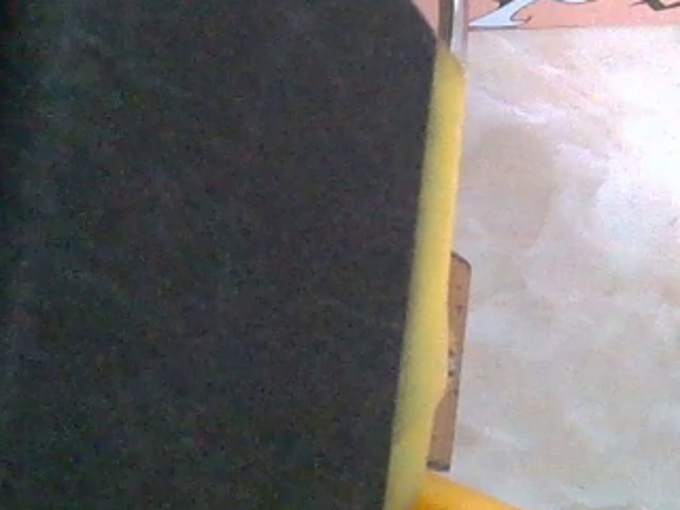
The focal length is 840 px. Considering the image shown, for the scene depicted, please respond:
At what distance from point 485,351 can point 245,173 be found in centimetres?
12.0

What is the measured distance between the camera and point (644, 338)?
0.551 feet

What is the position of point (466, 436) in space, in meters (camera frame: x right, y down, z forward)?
(0.023, 0.033, 0.156)

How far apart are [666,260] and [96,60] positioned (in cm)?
15.5

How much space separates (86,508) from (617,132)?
15.8 cm

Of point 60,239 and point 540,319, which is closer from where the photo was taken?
point 60,239

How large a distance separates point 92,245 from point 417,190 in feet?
0.091

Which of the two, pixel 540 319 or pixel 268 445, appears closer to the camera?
pixel 268 445

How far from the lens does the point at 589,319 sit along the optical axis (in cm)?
16.6

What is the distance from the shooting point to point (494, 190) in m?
0.167

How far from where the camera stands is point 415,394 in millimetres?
61

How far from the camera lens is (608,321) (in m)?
0.167

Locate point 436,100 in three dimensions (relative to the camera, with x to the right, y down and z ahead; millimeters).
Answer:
(7, -12, 62)

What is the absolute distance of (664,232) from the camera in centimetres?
17.3

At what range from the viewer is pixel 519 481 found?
0.514ft

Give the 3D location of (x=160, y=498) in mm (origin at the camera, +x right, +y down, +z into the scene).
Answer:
(-9, 12, 43)

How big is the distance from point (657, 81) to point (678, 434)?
2.92 inches

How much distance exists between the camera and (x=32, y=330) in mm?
37

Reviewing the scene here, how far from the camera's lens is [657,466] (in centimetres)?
16.3

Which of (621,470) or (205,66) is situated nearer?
(205,66)
